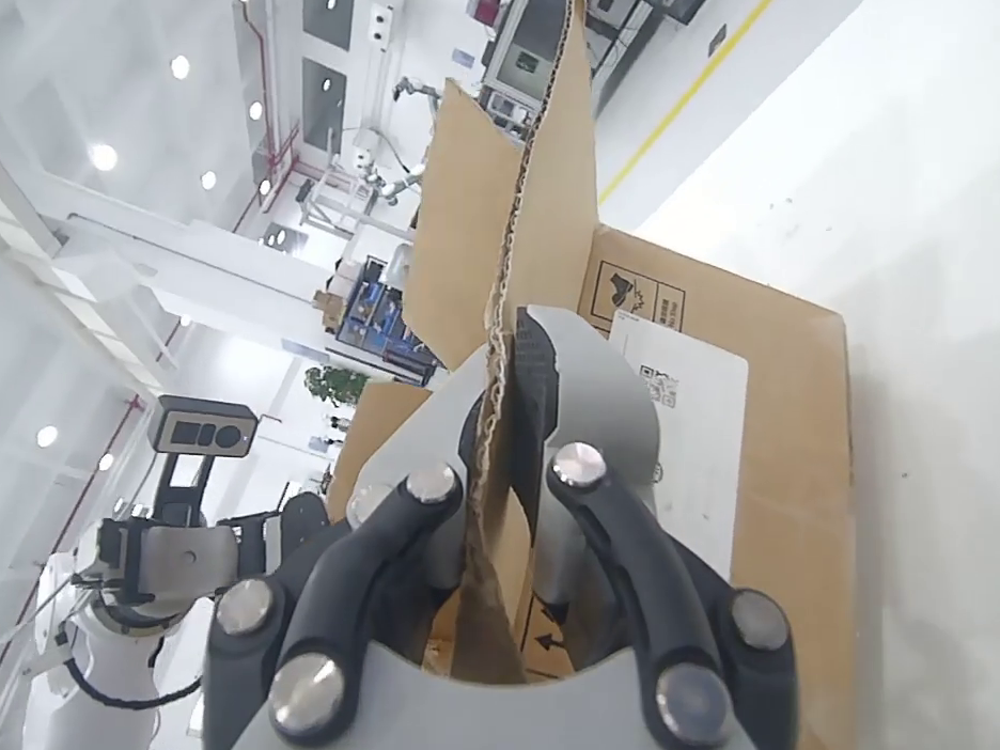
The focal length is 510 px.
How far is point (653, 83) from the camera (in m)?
2.83
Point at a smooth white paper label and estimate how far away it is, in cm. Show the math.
Pixel: (692, 423)
Endpoints: (674, 330), (731, 566)
Apparent size = sqrt((731 - 674)**2 + (566 - 330)**2) = 243 px
True size ~ 9.5 cm
Depth = focal length * true size / apparent size = 510 * 9.5 / 243 = 19.9 cm
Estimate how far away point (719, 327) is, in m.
0.22
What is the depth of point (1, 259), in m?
3.84
